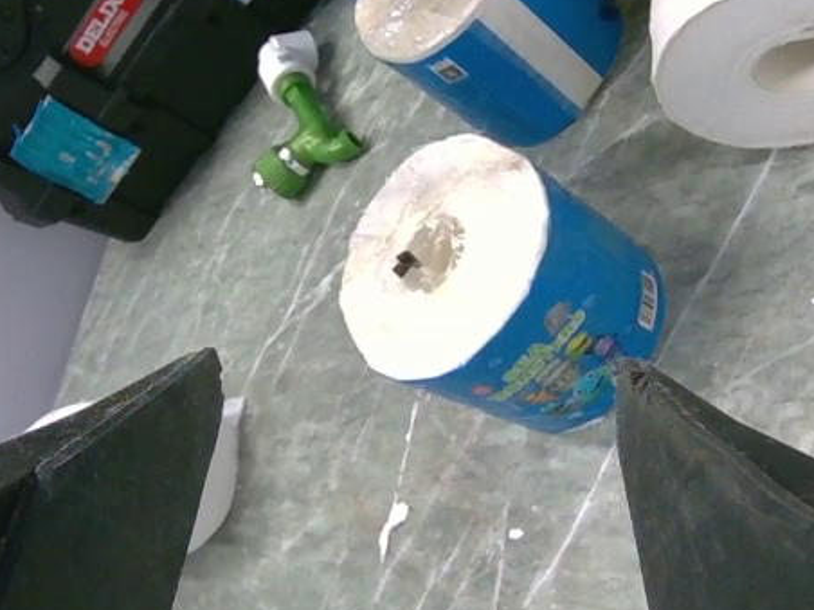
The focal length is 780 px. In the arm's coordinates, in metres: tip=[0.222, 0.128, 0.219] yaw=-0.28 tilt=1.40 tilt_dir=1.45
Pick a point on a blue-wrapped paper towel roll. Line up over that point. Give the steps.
Blue-wrapped paper towel roll: at (499, 294)
Where the gripper would land: (811, 515)
Error right in the image ≈ -0.063 m
Error up in the image ≈ 0.074 m
Image right, in the arm's axes = (cos(yaw), sin(yaw)) = (cos(-0.28), sin(-0.28)) = (0.961, -0.276)
Image up, in the arm's axes = (-sin(yaw), cos(yaw)) = (0.276, 0.961)
Move = error right · image right + error up · image up = -0.063 · (0.961, -0.276) + 0.074 · (0.276, 0.961) = (-0.040, 0.089) m
Target = tip + move = (0.222, 0.128) + (-0.040, 0.089) = (0.182, 0.217) m
Distance to move = √((-0.040)² + 0.089²) = 0.098 m
Lined up before moving (within 0.02 m)? 0.098 ≥ 0.02, so no
